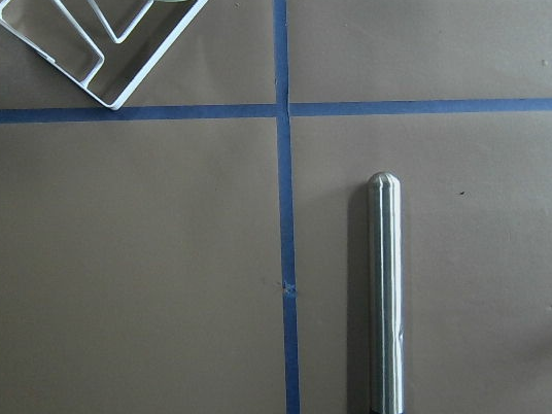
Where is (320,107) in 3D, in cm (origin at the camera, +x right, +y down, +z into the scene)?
(3.3, -7.4, 35.7)

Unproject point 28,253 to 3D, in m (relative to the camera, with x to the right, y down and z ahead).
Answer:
(-0.177, 0.033, 0.339)

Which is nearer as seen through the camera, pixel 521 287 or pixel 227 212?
pixel 227 212

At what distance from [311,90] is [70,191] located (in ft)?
0.624

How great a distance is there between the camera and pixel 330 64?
356mm

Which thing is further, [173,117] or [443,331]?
[443,331]

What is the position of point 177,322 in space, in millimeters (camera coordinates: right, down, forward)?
(-72, 85, 351)

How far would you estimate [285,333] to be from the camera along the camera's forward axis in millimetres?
359

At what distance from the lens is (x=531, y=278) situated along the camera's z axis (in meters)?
0.376

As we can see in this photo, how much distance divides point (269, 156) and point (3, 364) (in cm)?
24.2

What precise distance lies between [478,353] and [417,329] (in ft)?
0.171

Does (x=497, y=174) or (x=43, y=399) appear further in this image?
(x=497, y=174)

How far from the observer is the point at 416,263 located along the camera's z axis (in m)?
0.368

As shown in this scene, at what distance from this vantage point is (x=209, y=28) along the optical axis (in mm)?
347

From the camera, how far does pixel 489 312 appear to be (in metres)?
0.374

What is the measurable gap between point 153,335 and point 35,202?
128mm

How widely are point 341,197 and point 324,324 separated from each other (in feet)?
0.316

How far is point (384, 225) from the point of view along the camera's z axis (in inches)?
13.71

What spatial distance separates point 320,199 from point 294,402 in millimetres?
153

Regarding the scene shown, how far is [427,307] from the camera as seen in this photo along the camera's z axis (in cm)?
36.9

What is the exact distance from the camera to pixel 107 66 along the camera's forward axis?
340 millimetres
